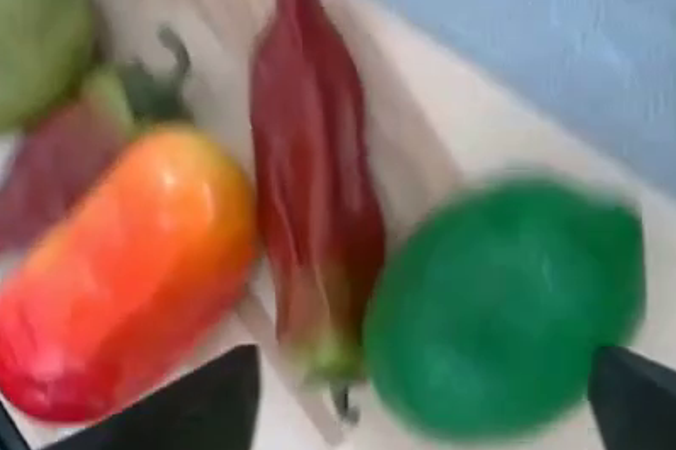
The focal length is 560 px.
the dark red chili forward distance from tips along the gripper's axis: 0.07 m
Aim at the dark red chili image vertical direction: up
distance, fingertips to the green lime: 0.03 m
jaw tip to the orange-red pepper distance: 0.11 m
